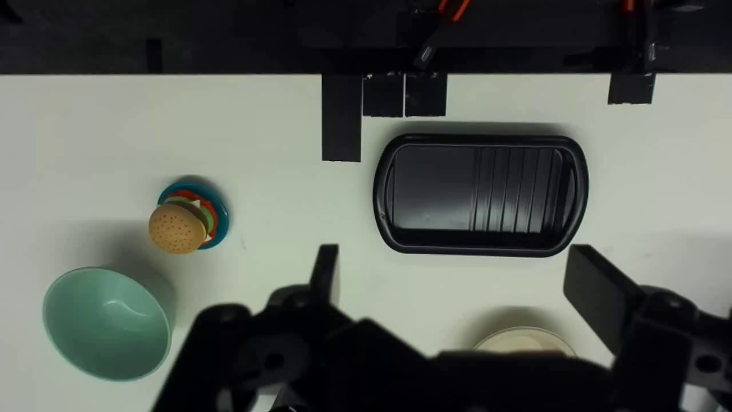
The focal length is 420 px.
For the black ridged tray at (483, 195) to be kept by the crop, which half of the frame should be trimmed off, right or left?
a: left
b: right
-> a
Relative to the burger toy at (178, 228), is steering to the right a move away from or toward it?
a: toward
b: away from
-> b
